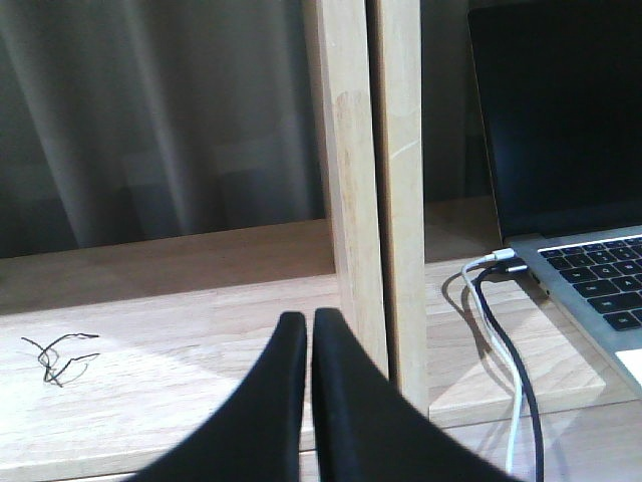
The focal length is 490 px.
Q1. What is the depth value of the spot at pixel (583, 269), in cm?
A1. 40.4 centimetres

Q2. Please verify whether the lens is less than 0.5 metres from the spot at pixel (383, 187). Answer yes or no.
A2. Yes

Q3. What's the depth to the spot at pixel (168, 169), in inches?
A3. 24.3 inches

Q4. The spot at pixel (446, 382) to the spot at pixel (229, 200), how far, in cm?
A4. 39.0 centimetres

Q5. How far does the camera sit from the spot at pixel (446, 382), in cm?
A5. 33.2 centimetres

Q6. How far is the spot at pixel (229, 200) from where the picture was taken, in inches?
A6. 25.3 inches

